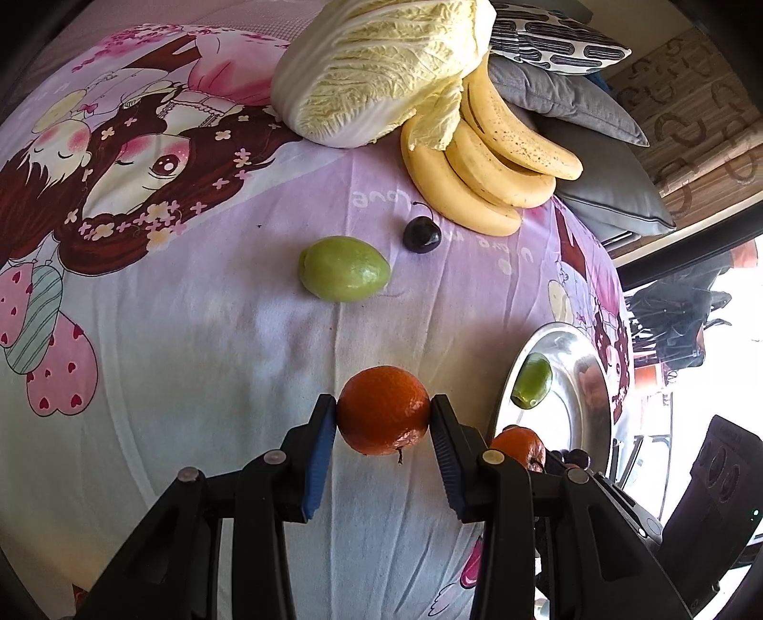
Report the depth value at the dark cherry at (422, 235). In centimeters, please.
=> 20.6 centimeters
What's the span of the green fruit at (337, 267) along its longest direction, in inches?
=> 2.1 inches
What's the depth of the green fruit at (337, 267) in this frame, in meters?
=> 0.152 meters
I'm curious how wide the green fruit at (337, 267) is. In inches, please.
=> 1.5 inches
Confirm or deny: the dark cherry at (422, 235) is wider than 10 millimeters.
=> yep
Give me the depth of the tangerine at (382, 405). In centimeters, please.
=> 10.9 centimeters
